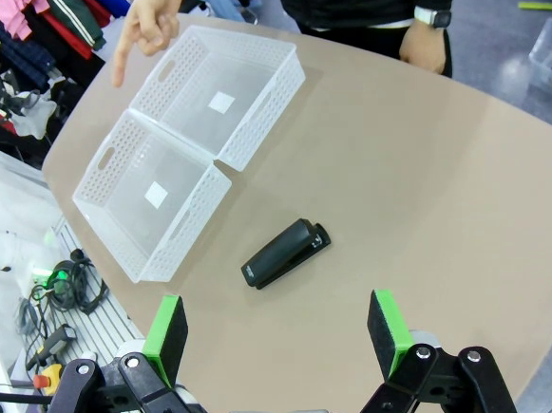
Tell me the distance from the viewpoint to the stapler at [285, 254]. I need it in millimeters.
Approximately 422 millimeters.
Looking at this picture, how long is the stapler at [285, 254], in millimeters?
Approximately 119 millimeters.
